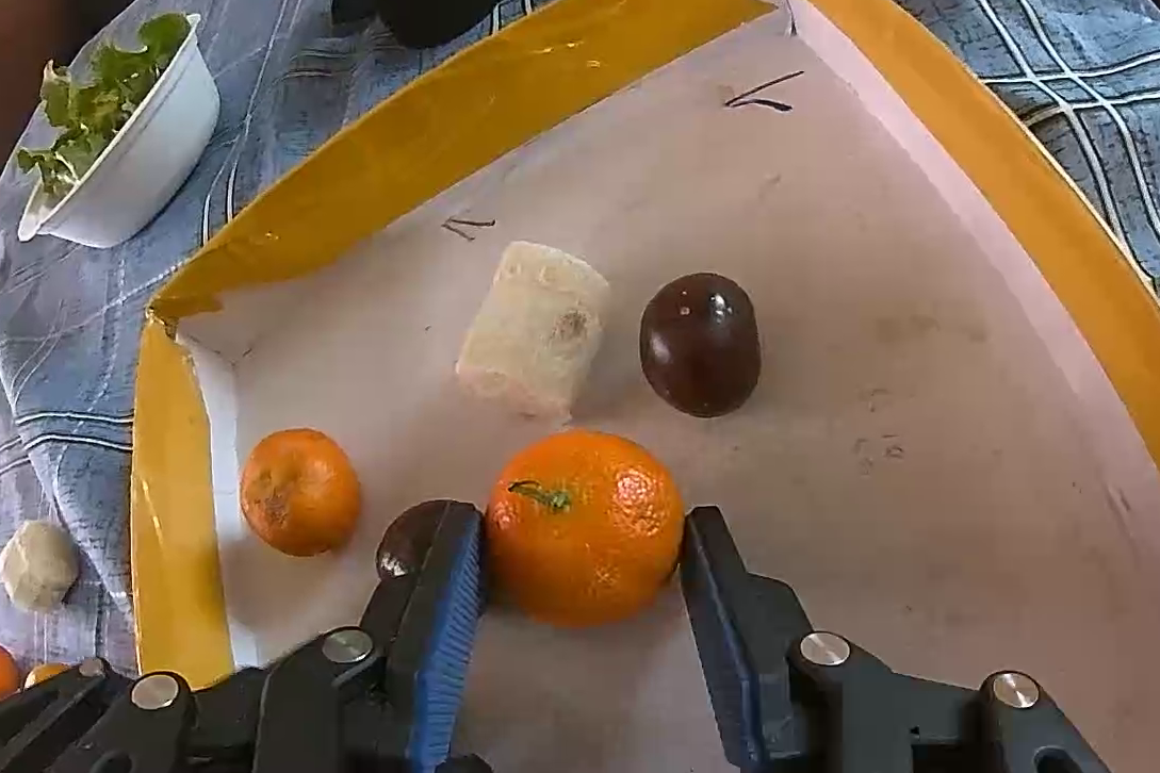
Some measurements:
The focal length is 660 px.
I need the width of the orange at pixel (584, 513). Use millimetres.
35 millimetres
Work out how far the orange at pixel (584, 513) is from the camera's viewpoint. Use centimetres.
10.9 centimetres
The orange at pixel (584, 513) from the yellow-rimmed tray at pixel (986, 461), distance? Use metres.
0.082 metres
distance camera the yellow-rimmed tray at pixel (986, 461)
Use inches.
4.4 inches
